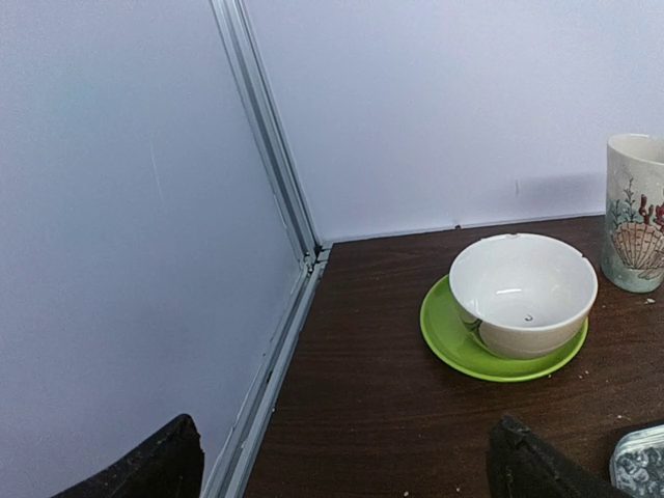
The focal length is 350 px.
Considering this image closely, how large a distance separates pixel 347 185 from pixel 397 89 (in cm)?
14.9

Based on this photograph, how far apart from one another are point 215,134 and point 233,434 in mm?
297

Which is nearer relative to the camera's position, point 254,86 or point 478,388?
point 478,388

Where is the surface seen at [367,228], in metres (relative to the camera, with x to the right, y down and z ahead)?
(0.040, -0.044, 0.508)

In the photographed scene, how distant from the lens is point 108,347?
0.189m

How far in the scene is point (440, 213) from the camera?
475 mm

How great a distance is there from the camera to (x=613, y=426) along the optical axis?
0.175 metres

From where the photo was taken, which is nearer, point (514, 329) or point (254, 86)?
point (514, 329)

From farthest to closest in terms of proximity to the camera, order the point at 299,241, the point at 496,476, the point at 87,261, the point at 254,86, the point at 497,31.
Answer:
the point at 299,241, the point at 254,86, the point at 497,31, the point at 87,261, the point at 496,476

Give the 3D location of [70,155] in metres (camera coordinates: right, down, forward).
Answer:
(-0.173, -0.066, 0.170)

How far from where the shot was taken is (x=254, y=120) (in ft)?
1.367

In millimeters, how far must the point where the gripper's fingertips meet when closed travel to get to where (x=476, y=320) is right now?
155

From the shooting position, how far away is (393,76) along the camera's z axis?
1.273 ft

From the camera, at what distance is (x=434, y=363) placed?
10.96 inches

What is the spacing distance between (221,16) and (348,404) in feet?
1.481

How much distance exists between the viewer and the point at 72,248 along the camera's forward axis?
0.171 meters

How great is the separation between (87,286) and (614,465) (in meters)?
0.351

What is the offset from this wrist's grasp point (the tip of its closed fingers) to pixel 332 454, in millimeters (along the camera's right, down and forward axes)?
(-7, 91, 136)

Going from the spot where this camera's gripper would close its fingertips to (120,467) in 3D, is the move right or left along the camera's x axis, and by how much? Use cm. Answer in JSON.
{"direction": "left", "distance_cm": 5.1}

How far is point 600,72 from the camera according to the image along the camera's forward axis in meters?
0.317

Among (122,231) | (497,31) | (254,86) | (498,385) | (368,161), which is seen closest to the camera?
(122,231)

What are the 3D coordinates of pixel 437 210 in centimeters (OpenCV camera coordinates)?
(13.5, -6.9, 47.2)

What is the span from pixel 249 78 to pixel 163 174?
209 millimetres

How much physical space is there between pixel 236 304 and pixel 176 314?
90 mm

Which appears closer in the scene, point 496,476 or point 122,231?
point 496,476

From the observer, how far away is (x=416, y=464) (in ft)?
0.679

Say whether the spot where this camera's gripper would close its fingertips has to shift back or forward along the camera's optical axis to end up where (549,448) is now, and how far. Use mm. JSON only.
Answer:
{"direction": "back", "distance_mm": 26}
